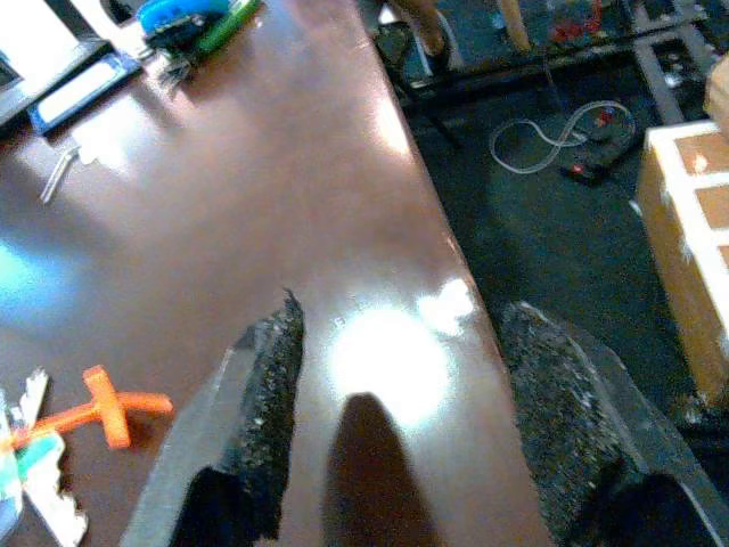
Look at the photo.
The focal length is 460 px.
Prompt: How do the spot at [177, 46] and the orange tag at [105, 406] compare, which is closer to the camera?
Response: The orange tag at [105, 406].

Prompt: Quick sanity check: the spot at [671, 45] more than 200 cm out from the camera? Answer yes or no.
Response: No.

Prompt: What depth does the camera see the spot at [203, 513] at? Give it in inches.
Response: 2.5 in.

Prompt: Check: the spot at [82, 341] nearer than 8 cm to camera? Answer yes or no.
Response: No.

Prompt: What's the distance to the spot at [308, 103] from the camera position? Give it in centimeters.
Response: 23.6 cm.

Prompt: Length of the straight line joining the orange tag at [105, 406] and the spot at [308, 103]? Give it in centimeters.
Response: 16.9 cm.

